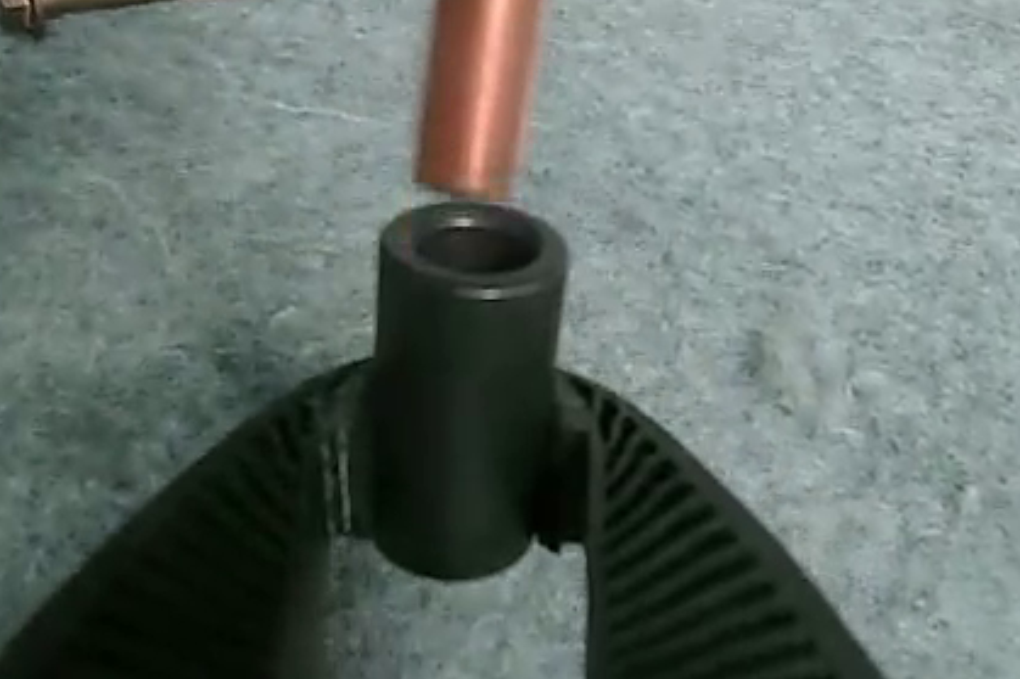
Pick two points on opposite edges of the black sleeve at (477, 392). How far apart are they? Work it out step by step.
True size ~ 1.9 cm
Edge pixels: (368, 378), (558, 404)
Size in pixels = sqrt((558 - 368)**2 + (404 - 378)**2) = 192 px
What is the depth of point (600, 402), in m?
0.117
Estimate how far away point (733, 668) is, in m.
0.081
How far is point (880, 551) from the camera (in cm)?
21.8
